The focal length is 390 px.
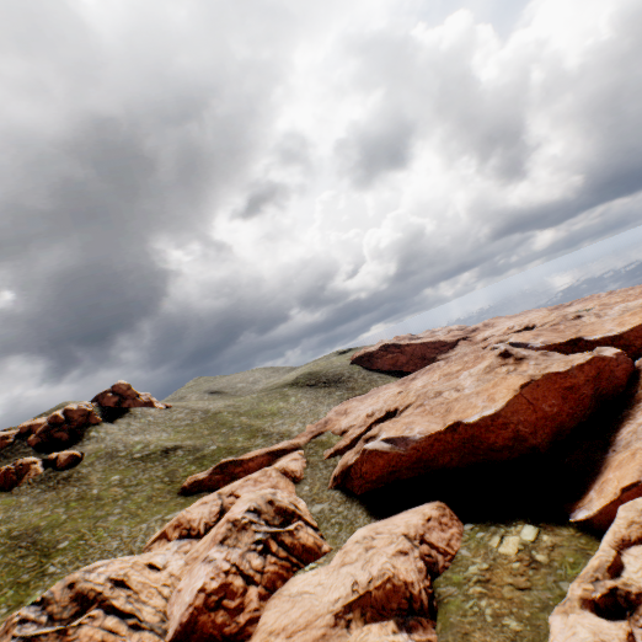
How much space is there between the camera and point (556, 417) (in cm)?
4565

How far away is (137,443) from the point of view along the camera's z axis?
238ft

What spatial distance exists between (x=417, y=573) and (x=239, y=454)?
38.5 metres

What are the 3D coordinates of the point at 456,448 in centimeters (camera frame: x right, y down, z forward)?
(1621, 1517, 4631)

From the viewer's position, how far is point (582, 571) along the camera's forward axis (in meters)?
28.3

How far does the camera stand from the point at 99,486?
61.0 metres

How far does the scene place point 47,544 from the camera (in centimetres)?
4914

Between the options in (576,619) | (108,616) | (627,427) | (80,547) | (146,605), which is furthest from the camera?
(80,547)

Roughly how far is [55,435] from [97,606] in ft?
171

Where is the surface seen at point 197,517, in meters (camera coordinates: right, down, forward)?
(-13.77, 22.17, 45.75)

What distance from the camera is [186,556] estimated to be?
4073 cm

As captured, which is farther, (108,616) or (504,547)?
(504,547)

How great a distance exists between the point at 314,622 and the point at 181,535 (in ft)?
68.2

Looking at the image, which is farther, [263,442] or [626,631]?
[263,442]

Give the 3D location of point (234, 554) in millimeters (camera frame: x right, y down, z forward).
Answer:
(-7509, 20558, 35657)

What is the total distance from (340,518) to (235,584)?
14176mm

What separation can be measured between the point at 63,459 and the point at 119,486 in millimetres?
14264

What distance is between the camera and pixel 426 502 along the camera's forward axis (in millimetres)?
43173

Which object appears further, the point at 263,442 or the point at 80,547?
the point at 263,442

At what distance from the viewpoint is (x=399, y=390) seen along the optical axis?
69.0m

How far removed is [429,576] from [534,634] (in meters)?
7.82

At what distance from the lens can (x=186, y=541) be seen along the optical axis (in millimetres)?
43435

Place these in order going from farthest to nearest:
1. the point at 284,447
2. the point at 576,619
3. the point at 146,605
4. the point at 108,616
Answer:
the point at 284,447
the point at 146,605
the point at 108,616
the point at 576,619
